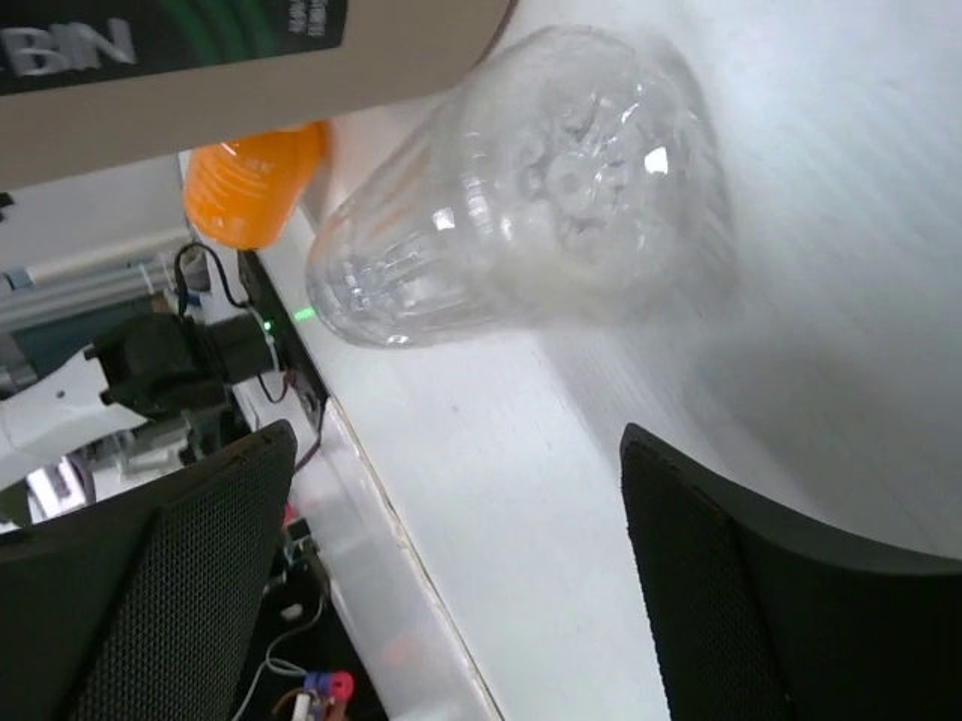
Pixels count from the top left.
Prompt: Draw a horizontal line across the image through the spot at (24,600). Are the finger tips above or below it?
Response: Above.

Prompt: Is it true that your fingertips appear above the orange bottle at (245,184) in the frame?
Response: No.

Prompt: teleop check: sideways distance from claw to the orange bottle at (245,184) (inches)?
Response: Left by 4.8 inches.

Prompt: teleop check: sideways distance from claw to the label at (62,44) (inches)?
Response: Left by 3.0 inches.

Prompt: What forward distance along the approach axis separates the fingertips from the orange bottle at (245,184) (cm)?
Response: 19.6 centimeters.

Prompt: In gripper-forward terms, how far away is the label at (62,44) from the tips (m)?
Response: 0.040 meters.

